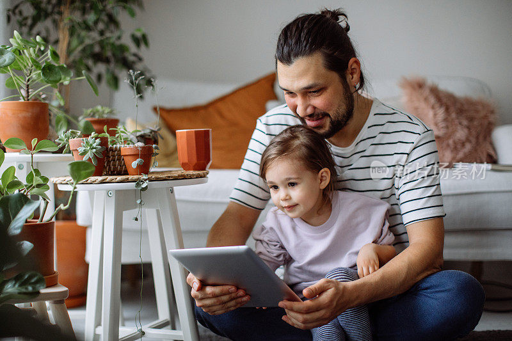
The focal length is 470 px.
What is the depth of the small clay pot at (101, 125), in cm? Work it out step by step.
Edges: (85, 119), (119, 119)
Physical size ≈ 9.2 cm
Apparent size = 119 - 85 = 34 px
Distance from the camera = focal length · physical size / apparent size = 470 · 9.2 / 34 = 127.2 cm
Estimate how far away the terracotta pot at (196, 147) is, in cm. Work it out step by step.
Edges: (193, 129), (193, 170)
Physical size ≈ 10.6 cm
Apparent size = 170 - 129 = 41 px
Distance from the camera = focal length · physical size / apparent size = 470 · 10.6 / 41 = 121.5 cm
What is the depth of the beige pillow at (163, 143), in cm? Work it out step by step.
Edges: (131, 117), (171, 168)
Physical size ≈ 29.7 cm
Apparent size = √((171 - 131)² + (168 - 117)²) = 65 px
Distance from the camera = focal length · physical size / apparent size = 470 · 29.7 / 65 = 214.8 cm
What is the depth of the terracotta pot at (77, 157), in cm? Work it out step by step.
Edges: (99, 137), (99, 176)
Physical size ≈ 8.9 cm
Apparent size = 176 - 137 = 39 px
Distance from the camera = focal length · physical size / apparent size = 470 · 8.9 / 39 = 107.3 cm
